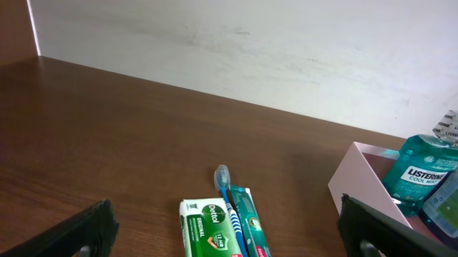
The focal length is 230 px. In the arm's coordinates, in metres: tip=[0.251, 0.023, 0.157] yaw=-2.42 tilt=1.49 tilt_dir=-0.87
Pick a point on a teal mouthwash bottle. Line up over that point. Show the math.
Teal mouthwash bottle: at (426, 160)
Spot straight below the gripper: below the image
Gap right in the image ~ 0.277 m
Gap up in the image ~ 0.172 m
Image right, in the arm's axes = (cos(yaw), sin(yaw)) = (cos(-2.42), sin(-2.42)) = (-0.751, -0.661)
Image up, in the arm's axes = (-sin(yaw), cos(yaw)) = (0.661, -0.751)
Move = gap right * image right + gap up * image up = 0.277 * (-0.751, -0.661) + 0.172 * (0.661, -0.751) = (-0.094, -0.312) m
Goal = tip + move = (0.251, 0.023) + (-0.094, -0.312) = (0.157, -0.289) m
Distance to move = sqrt((-0.094)**2 + (-0.312)**2) = 0.326 m
Lined up already (within 0.02 m)? 0.326 >= 0.02, so no
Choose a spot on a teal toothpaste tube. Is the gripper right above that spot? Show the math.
Teal toothpaste tube: at (253, 234)
Spot straight below the gripper: below the image
Gap right in the image ~ 0.061 m
Gap up in the image ~ 0.100 m
Image right, in the arm's axes = (cos(yaw), sin(yaw)) = (cos(-2.42), sin(-2.42)) = (-0.751, -0.661)
Image up, in the arm's axes = (-sin(yaw), cos(yaw)) = (0.661, -0.751)
Move = gap right * image right + gap up * image up = 0.061 * (-0.751, -0.661) + 0.100 * (0.661, -0.751) = (0.020, -0.115) m
Goal = tip + move = (0.251, 0.023) + (0.020, -0.115) = (0.271, -0.092) m
Distance to move = sqrt(0.020**2 + (-0.115)**2) = 0.117 m
Lined up (within 0.02 m)? 0.117 >= 0.02, so no
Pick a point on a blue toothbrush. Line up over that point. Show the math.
Blue toothbrush: at (222, 178)
Spot straight below the gripper: below the image
Gap right in the image ~ 0.022 m
Gap up in the image ~ 0.182 m
Image right, in the arm's axes = (cos(yaw), sin(yaw)) = (cos(-2.42), sin(-2.42)) = (-0.751, -0.661)
Image up, in the arm's axes = (-sin(yaw), cos(yaw)) = (0.661, -0.751)
Move = gap right * image right + gap up * image up = 0.022 * (-0.751, -0.661) + 0.182 * (0.661, -0.751) = (0.104, -0.151) m
Goal = tip + move = (0.251, 0.023) + (0.104, -0.151) = (0.355, -0.128) m
Distance to move = sqrt(0.104**2 + (-0.151)**2) = 0.183 m
Lined up already (within 0.02 m)? 0.183 >= 0.02, so no
